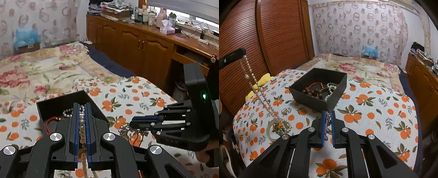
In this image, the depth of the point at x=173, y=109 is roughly 0.27 metres.
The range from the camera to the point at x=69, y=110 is 0.39 metres.
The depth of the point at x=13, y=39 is 1.66 metres.
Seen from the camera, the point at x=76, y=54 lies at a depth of 1.39 metres.
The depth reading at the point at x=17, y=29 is 1.64 metres.
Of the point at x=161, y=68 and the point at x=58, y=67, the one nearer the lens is the point at x=58, y=67.
